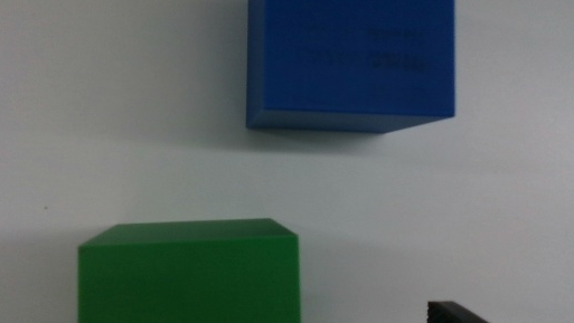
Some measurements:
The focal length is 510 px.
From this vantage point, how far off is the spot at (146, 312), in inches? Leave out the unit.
4.4
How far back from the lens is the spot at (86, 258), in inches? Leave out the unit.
4.4
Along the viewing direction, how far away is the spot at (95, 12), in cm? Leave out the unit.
15.9
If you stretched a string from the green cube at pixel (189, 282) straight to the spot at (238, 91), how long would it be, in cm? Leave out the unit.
7.1
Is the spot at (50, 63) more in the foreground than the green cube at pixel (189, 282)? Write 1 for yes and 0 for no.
0
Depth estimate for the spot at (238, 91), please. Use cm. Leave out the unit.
16.4
